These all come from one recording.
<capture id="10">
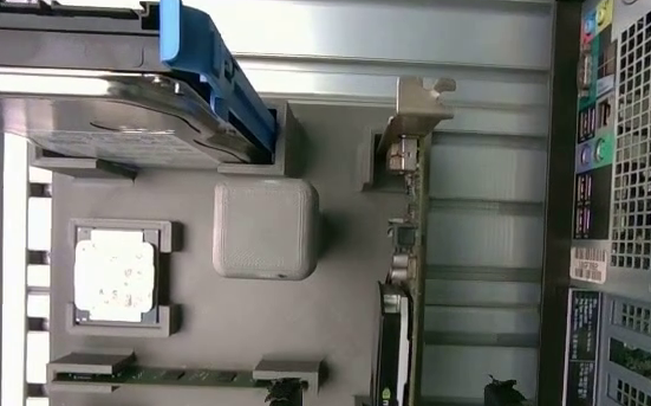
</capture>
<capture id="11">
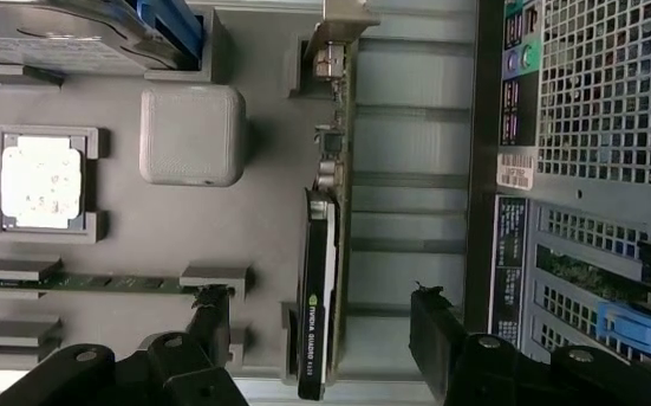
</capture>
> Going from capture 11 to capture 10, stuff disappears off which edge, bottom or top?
bottom
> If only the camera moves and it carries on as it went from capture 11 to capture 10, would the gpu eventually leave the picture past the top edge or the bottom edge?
the bottom edge
